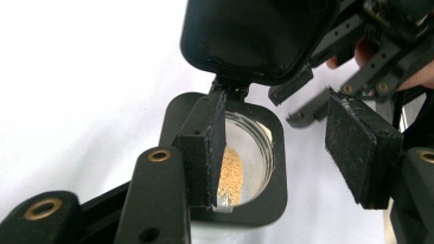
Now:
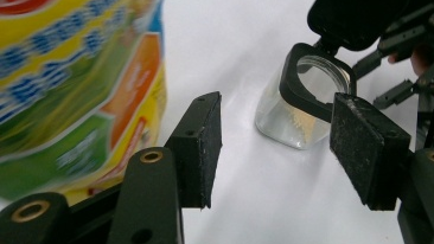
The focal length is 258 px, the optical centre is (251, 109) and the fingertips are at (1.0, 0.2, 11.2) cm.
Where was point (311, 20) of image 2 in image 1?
[190, 53]
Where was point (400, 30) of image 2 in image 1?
[333, 25]
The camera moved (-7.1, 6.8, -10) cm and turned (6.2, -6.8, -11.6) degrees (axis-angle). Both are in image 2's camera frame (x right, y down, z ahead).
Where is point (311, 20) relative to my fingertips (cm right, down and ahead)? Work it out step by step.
Same point in image 1: (190, 53)
Lens distortion: small
Without the rotation = (190, 53) rotated by (-6.2, 6.8, 11.6) degrees = (231, 75)
Shift in x = 231 - 311 = -80 px
Pixels from centre = 231 - 251 = -20 px
Depth = (focal length * move right - pixels from centre * move ahead) / shift = (258 * (-7.1) - (-20) * (-10)) / (-80) = (-1831.8 - 200) / (-80) = -2031.8 / (-80) = 25.4 cm
Right of the camera = (x - centre x) * depth / focal length = (311 - 251) * 25.4 / 258 = 5.9 cm
Down from the camera = (y - centre y) * depth / focal length = (20 - 109) * 25.4 / 258 = -8.8 cm
Offset = (right, down, depth) - fingertips = (5.9, -8.8, 25.4) - (1.0, 0.2, 11.2) = (4.9, -9.0, 14.2) cm
Between the fingers? no
